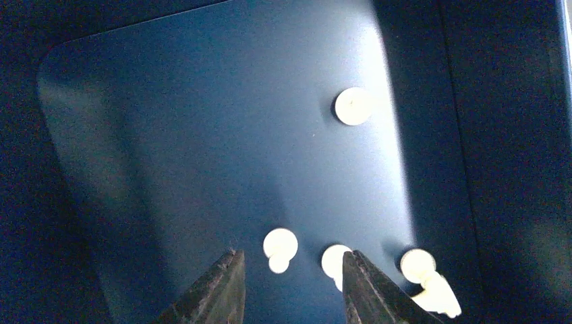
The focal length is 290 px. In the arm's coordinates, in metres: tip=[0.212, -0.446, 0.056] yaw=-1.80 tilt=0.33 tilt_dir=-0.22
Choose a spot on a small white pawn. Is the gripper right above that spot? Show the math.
Small white pawn: pixel (280, 242)
Where the gripper would land: (293, 224)
Gap right in the image ≈ -0.007 m
Gap up in the image ≈ -0.007 m
Image right, in the arm's axes = (cos(yaw), sin(yaw)) = (cos(-1.80), sin(-1.80)) = (-0.227, -0.974)
Image up, in the arm's axes = (-sin(yaw), cos(yaw)) = (0.974, -0.227)
Move = gap right · image right + gap up · image up = -0.007 · (-0.227, -0.974) + (-0.007) · (0.974, -0.227) = (-0.005, 0.008) m
Goal = tip + move = (0.212, -0.446) + (-0.005, 0.008) = (0.207, -0.438) m
Distance to move = √((-0.005)² + 0.008²) = 0.009 m
Lined up (within 0.02 m)? 0.009 < 0.02, so yes
